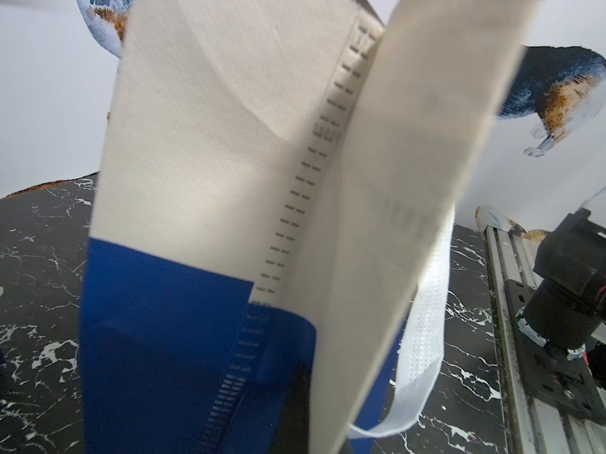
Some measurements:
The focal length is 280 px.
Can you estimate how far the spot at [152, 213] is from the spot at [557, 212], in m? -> 0.73
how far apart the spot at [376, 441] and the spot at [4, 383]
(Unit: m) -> 0.30
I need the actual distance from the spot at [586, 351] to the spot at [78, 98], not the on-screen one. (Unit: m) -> 0.85
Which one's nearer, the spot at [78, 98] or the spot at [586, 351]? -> spot at [586, 351]
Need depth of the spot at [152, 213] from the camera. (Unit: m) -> 0.07
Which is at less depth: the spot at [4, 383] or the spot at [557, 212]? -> spot at [4, 383]
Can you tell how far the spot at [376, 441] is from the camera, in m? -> 0.24
